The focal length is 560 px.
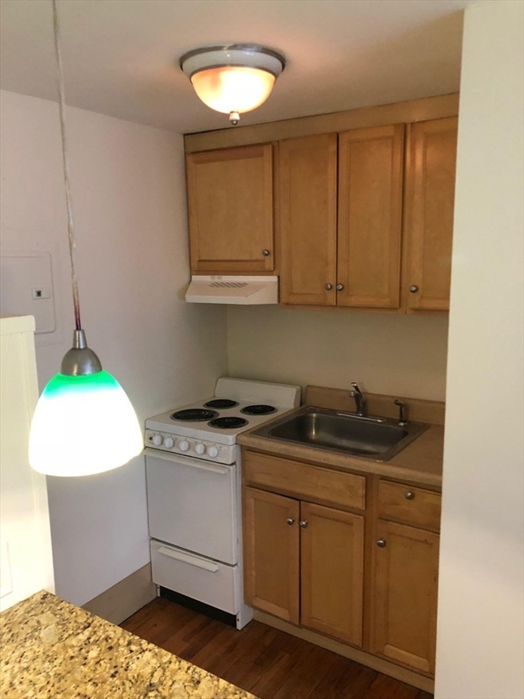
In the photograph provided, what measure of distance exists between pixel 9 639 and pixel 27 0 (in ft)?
5.06

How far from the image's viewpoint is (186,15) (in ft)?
4.77

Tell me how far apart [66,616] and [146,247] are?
178cm

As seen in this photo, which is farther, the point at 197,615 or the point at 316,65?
the point at 197,615

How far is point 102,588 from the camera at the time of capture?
2664mm

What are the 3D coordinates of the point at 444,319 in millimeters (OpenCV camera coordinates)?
(871, -146, 2672)

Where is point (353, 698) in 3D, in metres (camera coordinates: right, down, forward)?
(0.37, 1.43, 2.29)

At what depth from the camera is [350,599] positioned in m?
2.41

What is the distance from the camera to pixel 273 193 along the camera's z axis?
2678 mm

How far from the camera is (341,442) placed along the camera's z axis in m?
2.90

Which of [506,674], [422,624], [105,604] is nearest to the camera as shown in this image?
[506,674]

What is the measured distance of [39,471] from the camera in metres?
1.03

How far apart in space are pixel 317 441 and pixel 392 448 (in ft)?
2.01

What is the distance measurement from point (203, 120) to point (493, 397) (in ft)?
5.97

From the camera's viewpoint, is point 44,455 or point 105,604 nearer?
point 44,455

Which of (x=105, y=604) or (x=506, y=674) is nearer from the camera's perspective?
(x=506, y=674)

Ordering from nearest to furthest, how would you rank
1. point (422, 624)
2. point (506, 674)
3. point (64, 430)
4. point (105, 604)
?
point (64, 430), point (506, 674), point (422, 624), point (105, 604)

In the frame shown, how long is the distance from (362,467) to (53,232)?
1.60 metres

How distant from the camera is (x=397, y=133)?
233cm

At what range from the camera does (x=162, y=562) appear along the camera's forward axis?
2881 millimetres

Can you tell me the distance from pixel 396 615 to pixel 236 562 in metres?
0.77

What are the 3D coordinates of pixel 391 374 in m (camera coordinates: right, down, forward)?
(0.66, 0.13, 2.84)

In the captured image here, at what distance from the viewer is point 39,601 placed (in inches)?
59.9
